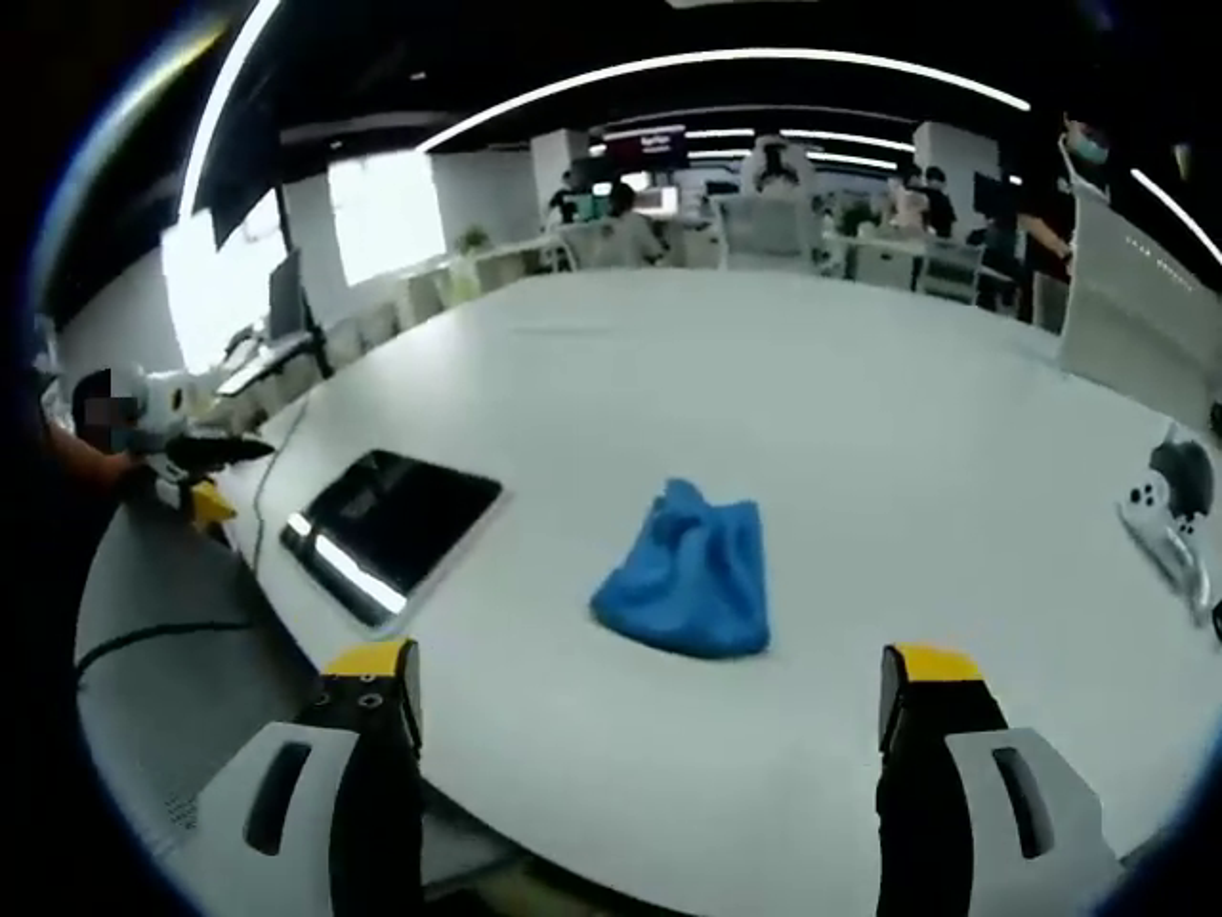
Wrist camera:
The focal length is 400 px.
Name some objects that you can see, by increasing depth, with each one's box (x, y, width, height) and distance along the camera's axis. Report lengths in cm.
1. blue cloth: [592, 480, 177, 179]; 20.8 cm
2. black tablet: [281, 451, 221, 176]; 28.6 cm
3. white office chair: [712, 195, 109, 78]; 156.5 cm
4. white office chair: [558, 220, 57, 51]; 224.1 cm
5. black computer monitor: [603, 126, 86, 48]; 231.3 cm
6. green potted plant: [838, 201, 40, 36]; 233.4 cm
7. green potted plant: [454, 225, 37, 31]; 393.0 cm

